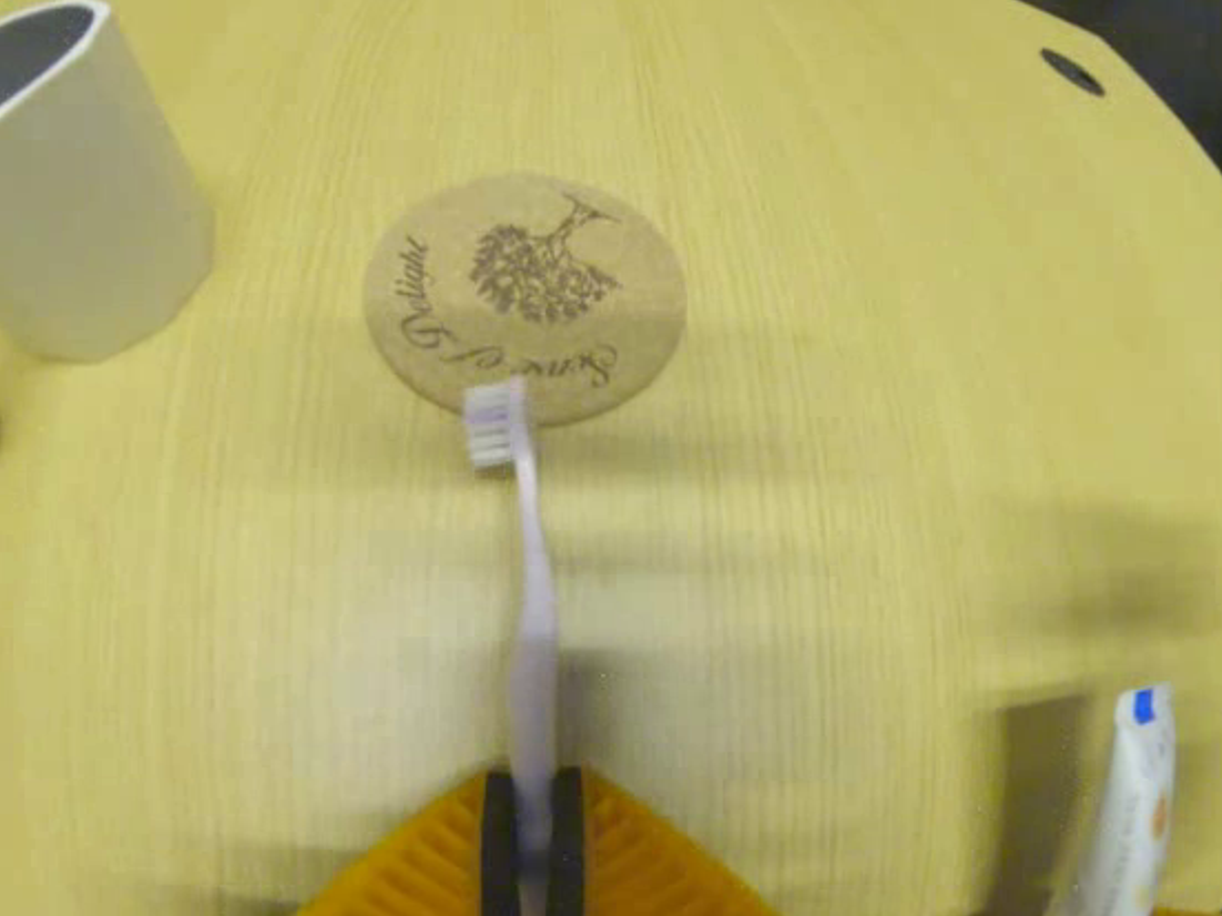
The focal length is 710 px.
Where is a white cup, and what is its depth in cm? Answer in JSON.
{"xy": [12, 163], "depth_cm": 10.6}
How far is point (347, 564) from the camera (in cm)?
17.1
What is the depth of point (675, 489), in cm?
17.9
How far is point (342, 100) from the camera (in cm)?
23.0
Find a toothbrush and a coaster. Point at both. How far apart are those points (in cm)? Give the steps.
Toothbrush: at (495, 406), depth ≈ 17.0 cm
Coaster: at (475, 291), depth ≈ 19.5 cm
Difference in the image plane ≈ 4.2 cm
Depth difference = 19.5 - 17.0 = 2.5 cm
Total distance = sqrt(difference in the image plane^2 + depth difference^2) = sqrt(4.2^2 + 2.5^2) = 4.9 cm
